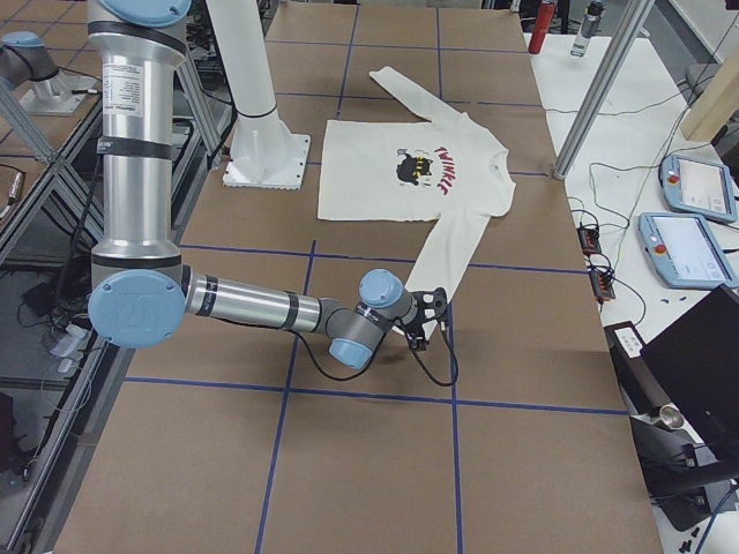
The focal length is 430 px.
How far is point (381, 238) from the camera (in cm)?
129.3
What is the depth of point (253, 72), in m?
1.160
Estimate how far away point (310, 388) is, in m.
1.027
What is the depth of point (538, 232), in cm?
130.9
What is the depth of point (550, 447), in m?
0.949
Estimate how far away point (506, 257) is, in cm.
125.6
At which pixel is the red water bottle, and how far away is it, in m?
(544, 19), 1.969 m
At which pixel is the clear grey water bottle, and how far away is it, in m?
(590, 22), 1.958 m
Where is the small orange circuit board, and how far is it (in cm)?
(588, 236), 138.7 cm
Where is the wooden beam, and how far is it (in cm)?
(717, 105), 159.1 cm
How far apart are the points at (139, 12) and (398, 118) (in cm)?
121.8
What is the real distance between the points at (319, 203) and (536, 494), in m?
0.980
